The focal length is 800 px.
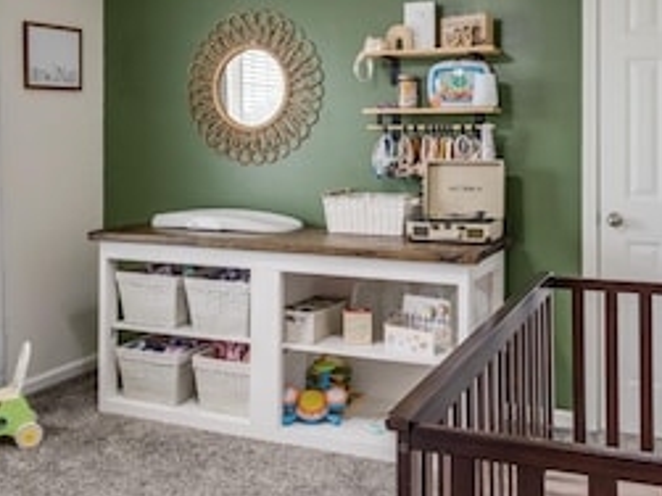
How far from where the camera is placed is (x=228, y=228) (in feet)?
12.3

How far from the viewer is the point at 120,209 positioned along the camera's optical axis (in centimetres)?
448

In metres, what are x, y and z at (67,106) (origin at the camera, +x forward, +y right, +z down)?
(4.18, -1.40, -0.76)

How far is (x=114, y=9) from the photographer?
14.2 feet

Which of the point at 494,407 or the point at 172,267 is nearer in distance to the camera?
the point at 494,407

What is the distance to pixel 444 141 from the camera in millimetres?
3554

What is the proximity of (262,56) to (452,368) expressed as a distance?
2841mm

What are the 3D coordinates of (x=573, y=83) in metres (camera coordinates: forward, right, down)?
(3.37, 1.04, -0.71)

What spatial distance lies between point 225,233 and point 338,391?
863 mm

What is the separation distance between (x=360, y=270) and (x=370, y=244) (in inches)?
5.3

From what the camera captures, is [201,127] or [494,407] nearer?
[494,407]

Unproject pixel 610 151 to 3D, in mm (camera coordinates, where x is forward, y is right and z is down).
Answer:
(3342, 1177, -415)

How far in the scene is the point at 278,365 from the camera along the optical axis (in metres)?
3.45

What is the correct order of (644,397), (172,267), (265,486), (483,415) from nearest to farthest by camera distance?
1. (483,415)
2. (644,397)
3. (265,486)
4. (172,267)

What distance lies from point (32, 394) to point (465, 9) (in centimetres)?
278

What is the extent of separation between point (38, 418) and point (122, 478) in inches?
33.1

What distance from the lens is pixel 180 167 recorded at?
4.26m

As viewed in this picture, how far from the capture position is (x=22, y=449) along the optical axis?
3356 millimetres

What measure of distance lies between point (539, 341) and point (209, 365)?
1786mm

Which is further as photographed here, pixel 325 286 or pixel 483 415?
pixel 325 286

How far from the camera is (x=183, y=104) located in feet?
13.8

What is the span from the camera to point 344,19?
375 cm

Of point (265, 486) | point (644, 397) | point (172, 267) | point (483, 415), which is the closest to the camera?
point (483, 415)
